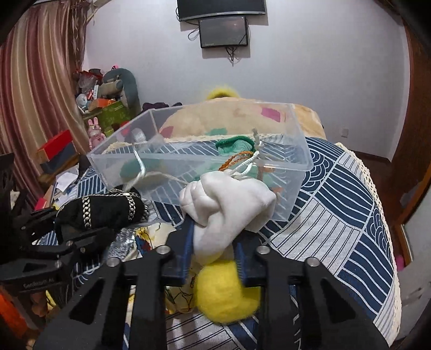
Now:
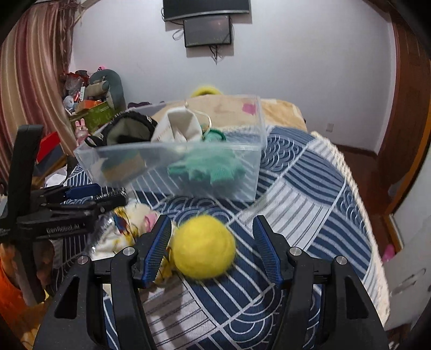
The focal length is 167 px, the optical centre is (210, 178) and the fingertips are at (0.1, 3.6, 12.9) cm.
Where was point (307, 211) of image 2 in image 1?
[339, 233]
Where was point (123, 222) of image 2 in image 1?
[146, 245]
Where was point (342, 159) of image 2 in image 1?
[369, 174]
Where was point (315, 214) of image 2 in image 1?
[346, 237]
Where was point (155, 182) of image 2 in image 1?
[176, 195]
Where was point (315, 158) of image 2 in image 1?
[345, 174]
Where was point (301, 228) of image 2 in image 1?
[333, 251]
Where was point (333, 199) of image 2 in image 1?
[364, 220]
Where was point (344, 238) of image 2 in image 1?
[372, 262]
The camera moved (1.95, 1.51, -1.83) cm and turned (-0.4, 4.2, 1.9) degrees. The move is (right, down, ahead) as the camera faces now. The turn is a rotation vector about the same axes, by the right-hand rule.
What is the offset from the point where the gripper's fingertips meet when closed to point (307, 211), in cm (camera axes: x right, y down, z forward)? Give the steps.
Same point in image 1: (339, 233)
Lens distortion: too large to triangulate
Depth by eye ≈ 14.7 cm
Right of the camera ≈ 9.9 cm
Down from the camera ≈ 3.3 cm
Offset = (right, down, depth) − fingertips = (9.9, 3.3, 14.7) − (0.1, 3.6, 12.9) = (9.8, -0.3, 1.8) cm
Between the fingers? no
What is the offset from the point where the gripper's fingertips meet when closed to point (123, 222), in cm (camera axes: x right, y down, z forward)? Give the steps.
Same point in image 1: (146, 245)
Lens distortion: too large to triangulate
Depth by eye ≈ 12.3 cm
Right of the camera ≈ -7.3 cm
Down from the camera ≈ 3.7 cm
Offset = (right, down, depth) − fingertips = (-7.3, 3.7, 12.3) − (0.1, 3.6, 12.9) = (-7.4, 0.1, -0.6) cm
Between the fingers? no
